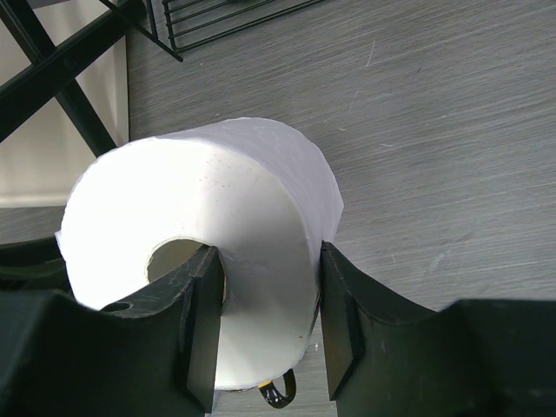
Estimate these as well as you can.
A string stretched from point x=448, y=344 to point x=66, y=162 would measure 475 mm.
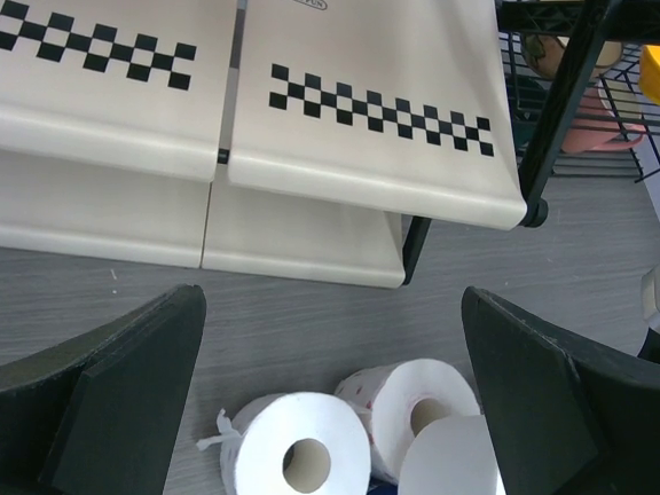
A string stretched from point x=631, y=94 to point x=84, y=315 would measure 759 mm.
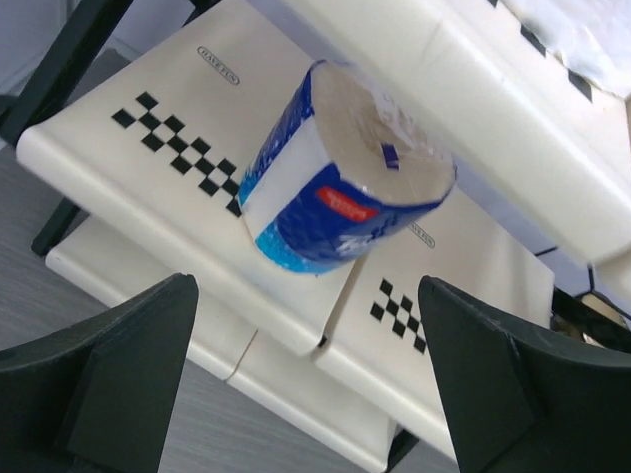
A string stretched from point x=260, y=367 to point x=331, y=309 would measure 206 mm.
